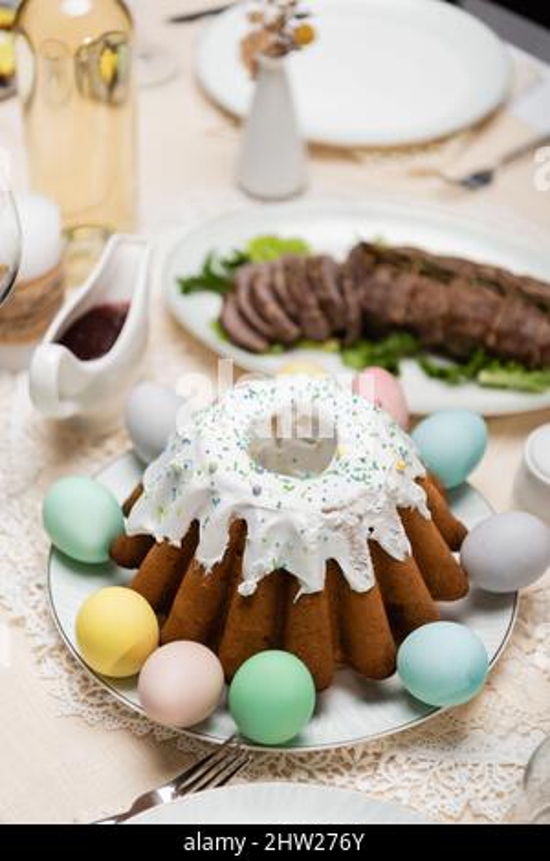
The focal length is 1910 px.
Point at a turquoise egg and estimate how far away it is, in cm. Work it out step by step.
Pixel: (272, 697)
Opposite edges: (261, 742), (283, 653)
Size in pixels = √((283 − 261)² + (742 − 653)²) = 92 px
Actual size ≈ 5.0 cm
Depth = focal length × actual size / size in pixels = 1910 × 5.0 / 92 = 103.8 cm
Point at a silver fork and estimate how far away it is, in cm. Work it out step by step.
Pixel: (189, 781)
Opposite edges: (92, 823), (248, 753)
Size in pixels = √((248 − 92)² + (823 − 753)²) = 171 px
Actual size ≈ 9.3 cm
Depth = focal length × actual size / size in pixels = 1910 × 9.3 / 171 = 103.9 cm
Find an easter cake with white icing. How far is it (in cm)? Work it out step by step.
Pixel: (292, 530)
Opposite edges: (131, 497), (457, 563)
Size in pixels = √((457 − 131)² + (563 − 497)²) = 333 px
Actual size ≈ 18.9 cm
Depth = focal length × actual size / size in pixels = 1910 × 18.9 / 333 = 108.4 cm
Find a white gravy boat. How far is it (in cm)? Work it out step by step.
Pixel: (112, 367)
Opposite edges: (59, 418), (142, 239)
Size in pixels = √((142 − 59)² + (418 − 239)²) = 197 px
Actual size ≈ 13.2 cm
Depth = focal length × actual size / size in pixels = 1910 × 13.2 / 197 = 128.0 cm
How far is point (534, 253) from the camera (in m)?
1.47
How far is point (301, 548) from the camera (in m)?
1.05
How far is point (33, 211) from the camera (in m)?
1.31
